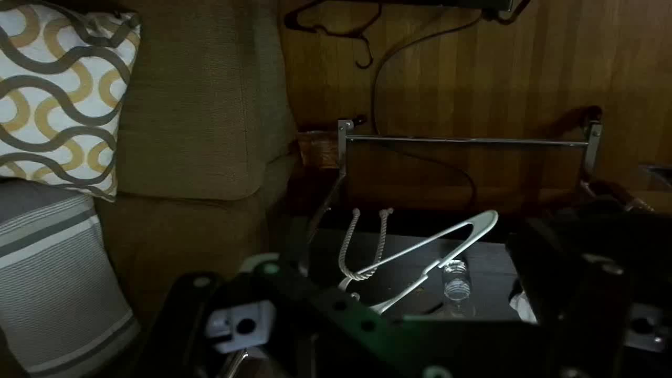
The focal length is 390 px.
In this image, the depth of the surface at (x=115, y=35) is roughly 82 cm.
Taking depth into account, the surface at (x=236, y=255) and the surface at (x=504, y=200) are 94 cm apart.
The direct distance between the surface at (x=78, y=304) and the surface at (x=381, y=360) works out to 124 cm.
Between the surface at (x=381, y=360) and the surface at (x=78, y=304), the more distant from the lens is the surface at (x=78, y=304).
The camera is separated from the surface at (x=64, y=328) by 103 cm.
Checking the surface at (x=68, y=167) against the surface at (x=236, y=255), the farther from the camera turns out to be the surface at (x=236, y=255).
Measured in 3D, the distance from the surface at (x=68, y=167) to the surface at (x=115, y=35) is 32 cm.
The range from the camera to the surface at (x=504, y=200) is 137 cm.
